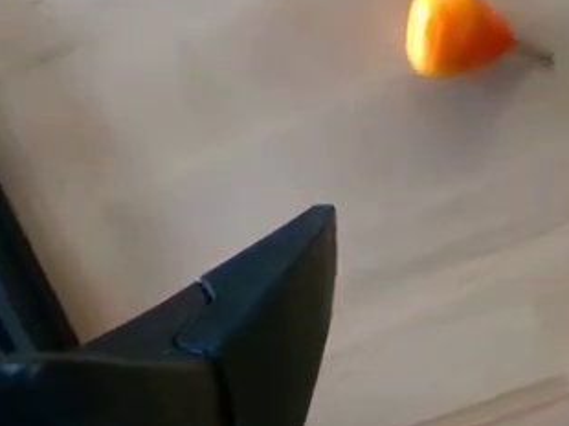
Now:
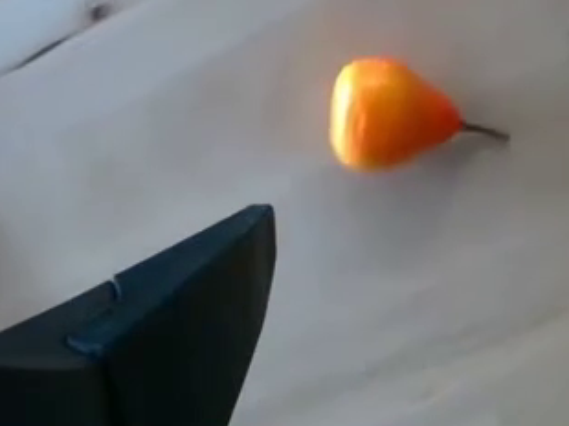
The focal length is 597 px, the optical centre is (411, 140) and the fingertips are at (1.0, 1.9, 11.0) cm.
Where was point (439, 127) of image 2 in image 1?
[498, 43]
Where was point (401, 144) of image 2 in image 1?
[467, 55]
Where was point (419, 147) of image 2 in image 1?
[481, 59]
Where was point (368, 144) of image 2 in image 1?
[442, 53]
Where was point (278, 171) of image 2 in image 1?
[356, 82]
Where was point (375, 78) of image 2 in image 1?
out of view
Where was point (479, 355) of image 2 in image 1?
[517, 247]
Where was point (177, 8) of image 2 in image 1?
out of view
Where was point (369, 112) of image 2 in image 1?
[444, 24]
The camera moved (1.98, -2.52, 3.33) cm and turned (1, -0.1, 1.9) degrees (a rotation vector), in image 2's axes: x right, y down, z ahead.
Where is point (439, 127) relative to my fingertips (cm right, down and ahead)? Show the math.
Same point in image 1: (498, 43)
Lens distortion: small
With the camera's turn undone = (498, 43) rotated by (-1, 0.1, -1.9) degrees = (496, 51)
Parallax in y = 51 − 127 = -76 px
Pixels from centre = 51 − 140 = -89 px
Depth = (focal length × move down − pixels from centre × move ahead) / parallax = (597 × (-2.52) − (-89) × 3.33) / (-76) = (-1504.44 − (-296.37)) / (-76) = -1208.07 / (-76) = 15.9 cm
Right of the camera = (x − centre x) × depth / focal length = (439 − 411) × 15.9 / 597 = 0.7 cm
Down from the camera = (y − centre y) × depth / focal length = (127 − 140) × 15.9 / 597 = -0.3 cm
From the fingertips = (right, down, depth) − fingertips = (0.7, -0.3, 15.9) − (1.0, 1.9, 11.0) = (-0.3, -2.2, 4.9) cm
Would the fingertips close on that exact spot? no
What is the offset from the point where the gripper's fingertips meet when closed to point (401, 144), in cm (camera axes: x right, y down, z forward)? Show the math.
Same point in image 1: (467, 55)
Lens distortion: small
With the camera's turn undone = (467, 55) rotated by (-1, 0.1, -1.9) degrees = (465, 64)
Parallax in y = 64 − 144 = -80 px
Pixels from centre = 64 − 140 = -76 px
Depth = (focal length × move down − pixels from centre × move ahead) / parallax = (597 × (-2.52) − (-76) × 3.33) / (-80) = (-1504.44 − (-253.08)) / (-80) = -1251.36 / (-80) = 15.6 cm
Right of the camera = (x − centre x) × depth / focal length = (401 − 411) × 15.6 / 597 = -0.3 cm
Down from the camera = (y − centre y) × depth / focal length = (144 − 140) × 15.6 / 597 = 0.1 cm
From the fingertips = (right, down, depth) − fingertips = (-0.3, 0.1, 15.6) − (1.0, 1.9, 11.0) = (-1.3, -1.8, 4.6) cm
Would the fingertips close on that exact spot? no
